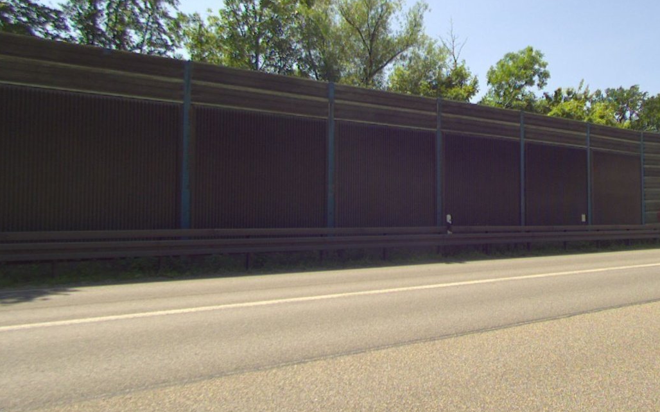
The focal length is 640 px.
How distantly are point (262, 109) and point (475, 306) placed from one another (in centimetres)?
926

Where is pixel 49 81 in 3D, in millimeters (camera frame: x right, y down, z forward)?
(-5753, -2506, 14232)

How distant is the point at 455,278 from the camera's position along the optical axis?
509 inches

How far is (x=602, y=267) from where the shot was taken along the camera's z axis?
14867 mm

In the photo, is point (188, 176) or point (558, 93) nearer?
point (188, 176)

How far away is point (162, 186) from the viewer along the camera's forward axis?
15302mm

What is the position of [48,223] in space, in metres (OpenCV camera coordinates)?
(-5.71, 0.35, 14.08)

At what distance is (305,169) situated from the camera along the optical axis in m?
17.3

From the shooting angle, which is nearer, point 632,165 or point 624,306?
point 624,306

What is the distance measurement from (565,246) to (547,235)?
1.81 m

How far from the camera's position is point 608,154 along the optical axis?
24.7 m

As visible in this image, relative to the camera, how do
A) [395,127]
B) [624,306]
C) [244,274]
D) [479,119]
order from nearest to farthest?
[624,306] < [244,274] < [395,127] < [479,119]

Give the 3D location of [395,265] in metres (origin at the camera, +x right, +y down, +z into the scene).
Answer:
(1.67, 1.44, 15.98)

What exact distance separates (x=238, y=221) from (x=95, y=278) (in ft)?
13.5

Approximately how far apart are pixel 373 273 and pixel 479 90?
63.1 feet

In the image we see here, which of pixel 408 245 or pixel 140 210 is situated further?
pixel 408 245

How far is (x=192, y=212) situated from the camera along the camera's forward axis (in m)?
15.7

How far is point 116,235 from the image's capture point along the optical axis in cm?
1372

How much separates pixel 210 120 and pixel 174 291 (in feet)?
18.7

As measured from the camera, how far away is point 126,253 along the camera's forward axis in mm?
13568

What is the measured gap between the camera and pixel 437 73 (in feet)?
102

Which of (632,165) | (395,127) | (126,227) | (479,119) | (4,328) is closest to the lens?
(4,328)

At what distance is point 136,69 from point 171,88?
0.84 m
